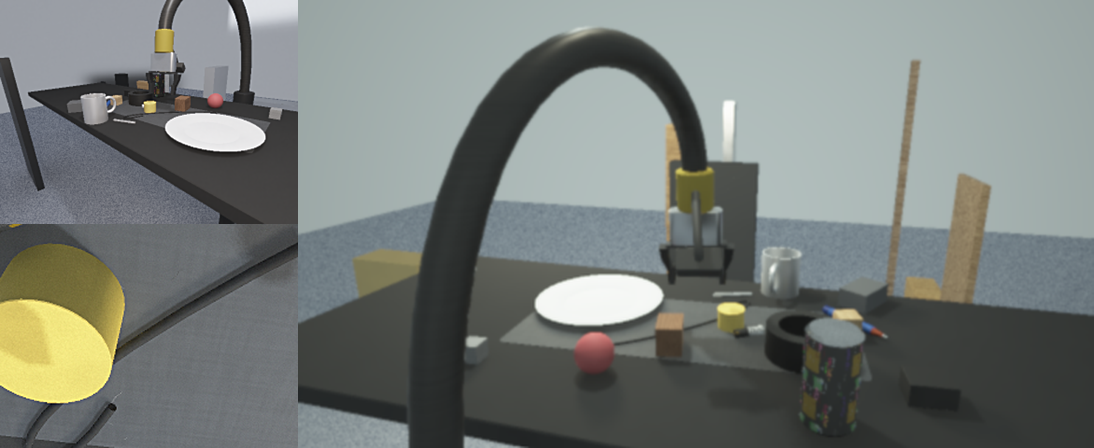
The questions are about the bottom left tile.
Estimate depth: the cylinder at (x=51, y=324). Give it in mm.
144 mm
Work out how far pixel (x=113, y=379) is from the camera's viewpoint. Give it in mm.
205 mm
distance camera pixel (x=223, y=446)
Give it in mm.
230 mm
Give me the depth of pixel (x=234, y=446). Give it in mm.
229 mm
